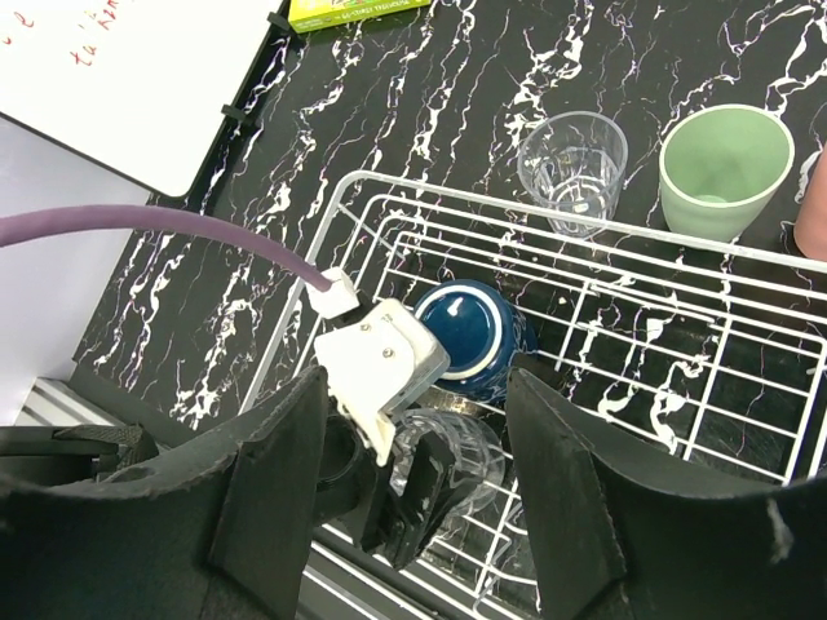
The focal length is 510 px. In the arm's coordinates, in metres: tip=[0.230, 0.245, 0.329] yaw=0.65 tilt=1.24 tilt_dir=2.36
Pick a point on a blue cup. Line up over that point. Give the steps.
Blue cup: pixel (481, 330)
Where the gripper would land: (564, 454)
Gap right in the image: about -0.034 m
Gap up in the image: about 0.080 m
Image right, in the arm's axes = (cos(yaw), sin(yaw)) = (cos(0.65), sin(0.65)) = (0.796, 0.605)
Image up, in the arm's axes = (-sin(yaw), cos(yaw)) = (-0.605, 0.796)
Move = gap right * image right + gap up * image up = -0.034 * (0.796, 0.605) + 0.080 * (-0.605, 0.796) = (-0.075, 0.043) m
Goal = tip + move = (0.230, 0.245) + (-0.075, 0.043) = (0.155, 0.288) m
Length of the move = sqrt((-0.075)^2 + 0.043^2) = 0.086 m
Already lined up (within 0.02 m)? 0.086 >= 0.02, so no
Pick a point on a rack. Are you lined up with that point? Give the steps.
Rack: pixel (685, 341)
Where the gripper would land: (564, 454)
Gap right in the image: about 0.106 m
Gap up in the image: about 0.084 m
Image right, in the arm's axes = (cos(yaw), sin(yaw)) = (cos(0.65), sin(0.65)) = (0.796, 0.605)
Image up, in the arm's axes = (-sin(yaw), cos(yaw)) = (-0.605, 0.796)
Move = gap right * image right + gap up * image up = 0.106 * (0.796, 0.605) + 0.084 * (-0.605, 0.796) = (0.034, 0.131) m
Goal = tip + move = (0.230, 0.245) + (0.034, 0.131) = (0.264, 0.376) m
Length of the move = sqrt(0.034^2 + 0.131^2) = 0.135 m
Lined up (within 0.02 m)? 0.135 >= 0.02, so no
